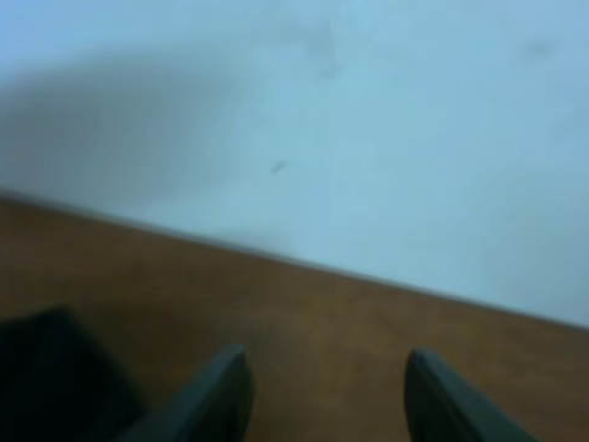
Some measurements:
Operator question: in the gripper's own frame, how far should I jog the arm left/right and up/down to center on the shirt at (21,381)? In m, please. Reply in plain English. In the gripper frame, pointing the fingers straight at the shirt at (21,381) calls for a shift of 0.102 m left and 0.034 m down.
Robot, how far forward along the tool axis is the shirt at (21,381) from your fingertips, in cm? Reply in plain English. For the fingertips to be even with the shirt at (21,381), the arm must advance 2.6 cm.
